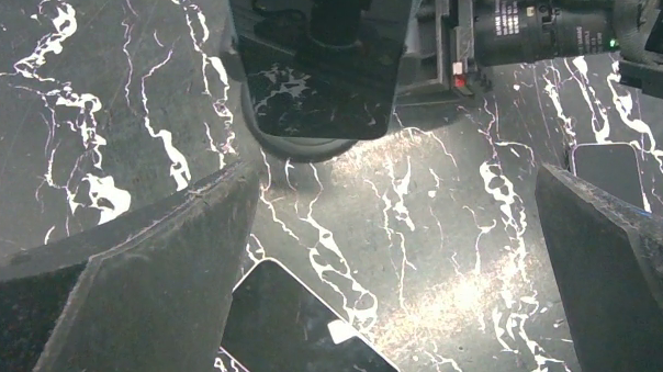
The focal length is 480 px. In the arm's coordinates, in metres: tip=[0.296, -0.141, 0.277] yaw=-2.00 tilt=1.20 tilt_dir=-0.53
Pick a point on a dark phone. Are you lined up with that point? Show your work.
Dark phone: at (607, 168)
Spot straight below the gripper: (321, 230)
Gap right in the image ~ 0.269 m
Gap up in the image ~ 0.065 m
Image right, in the arm's axes = (cos(yaw), sin(yaw)) = (cos(-2.00), sin(-2.00)) = (-0.416, -0.909)
Image up, in the arm's axes = (-sin(yaw), cos(yaw)) = (0.909, -0.416)
Move = gap right * image right + gap up * image up = 0.269 * (-0.416, -0.909) + 0.065 * (0.909, -0.416) = (-0.053, -0.272) m
Goal = tip + move = (0.296, -0.141) + (-0.053, -0.272) = (0.243, -0.413) m
Distance to move = sqrt((-0.053)**2 + (-0.272)**2) = 0.277 m
Lined up (within 0.02 m)? 0.277 >= 0.02, so no
